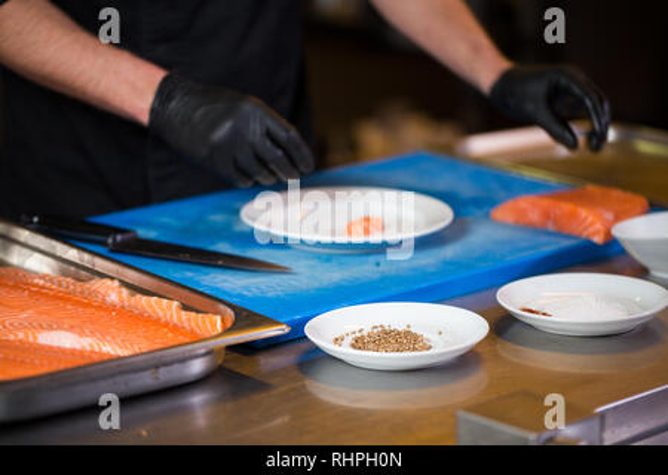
The object referred to as the white ceramic plate near <343, 210> is roughly 22 centimetres long.
The estimated length of the white plate with spices near <397, 334> is 15 centimetres.
To grasp the black latex glove near <227, 132>, the gripper must open about 8 centimetres.
Between the white plate with spices near <397, 334> and the knife, the one lying at greater depth is the knife.
